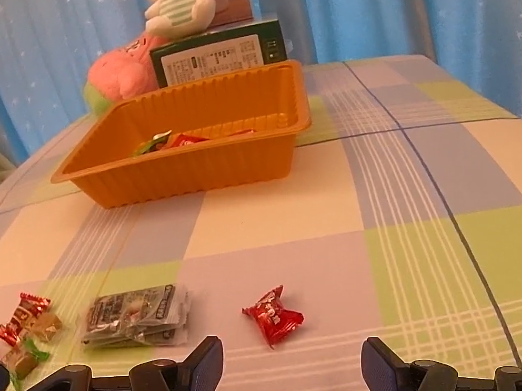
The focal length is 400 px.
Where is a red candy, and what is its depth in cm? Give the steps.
Position in the image: (273, 320)
Endpoints: (261, 298), (290, 333)
Apparent span = sqrt((290 - 261)**2 + (333 - 298)**2) = 45 px
Real span ~ 2.8 cm
Depth = focal length * real span / apparent span = 400 * 2.8 / 45 = 24.9 cm
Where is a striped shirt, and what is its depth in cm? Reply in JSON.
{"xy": [177, 2], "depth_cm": 50.4}
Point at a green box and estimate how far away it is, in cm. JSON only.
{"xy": [233, 47], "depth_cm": 52.7}
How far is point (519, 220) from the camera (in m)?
0.278
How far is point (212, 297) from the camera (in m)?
0.275
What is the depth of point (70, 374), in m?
0.081
